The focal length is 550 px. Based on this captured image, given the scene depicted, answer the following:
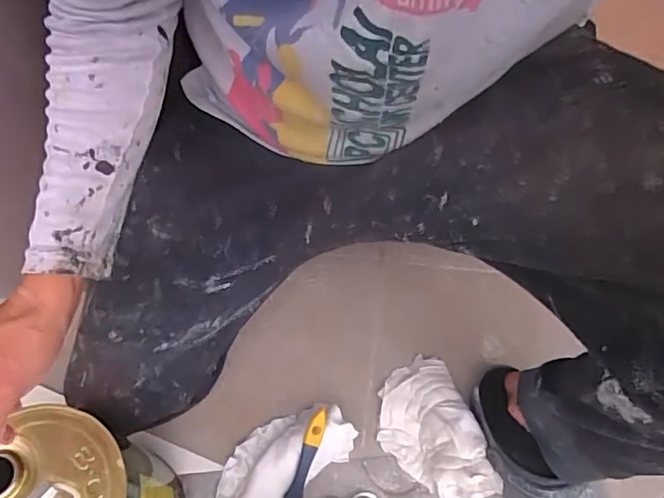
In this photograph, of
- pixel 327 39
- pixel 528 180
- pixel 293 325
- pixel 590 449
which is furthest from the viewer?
pixel 293 325

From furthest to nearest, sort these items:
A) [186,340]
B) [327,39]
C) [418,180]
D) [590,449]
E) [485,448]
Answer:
[485,448]
[186,340]
[590,449]
[418,180]
[327,39]

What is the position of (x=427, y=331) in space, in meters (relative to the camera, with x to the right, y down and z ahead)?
(0.125, 0.109, 0.718)

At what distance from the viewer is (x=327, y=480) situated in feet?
2.064

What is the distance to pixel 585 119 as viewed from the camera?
366 mm

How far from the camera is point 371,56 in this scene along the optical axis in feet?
1.006

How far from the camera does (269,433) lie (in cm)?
65.3

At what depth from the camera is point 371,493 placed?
0.623 m

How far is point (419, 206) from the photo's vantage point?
43.5 cm

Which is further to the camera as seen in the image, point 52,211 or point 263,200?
point 263,200

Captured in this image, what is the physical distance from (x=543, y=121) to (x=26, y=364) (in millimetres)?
392

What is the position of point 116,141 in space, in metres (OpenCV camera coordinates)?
(-0.162, -0.080, 0.418)

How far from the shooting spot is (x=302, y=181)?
0.481 m

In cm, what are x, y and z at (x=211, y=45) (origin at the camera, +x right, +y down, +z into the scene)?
(-10.3, -17.3, 48.0)

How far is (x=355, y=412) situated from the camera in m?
0.674

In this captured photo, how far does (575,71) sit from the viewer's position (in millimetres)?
390

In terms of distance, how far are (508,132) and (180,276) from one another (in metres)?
0.311

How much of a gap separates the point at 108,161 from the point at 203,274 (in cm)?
13.5

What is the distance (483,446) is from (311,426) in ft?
0.651

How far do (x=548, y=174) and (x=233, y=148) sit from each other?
0.279 meters

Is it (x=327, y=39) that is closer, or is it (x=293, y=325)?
(x=327, y=39)

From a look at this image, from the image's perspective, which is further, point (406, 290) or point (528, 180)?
point (406, 290)

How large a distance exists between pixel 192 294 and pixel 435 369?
329mm
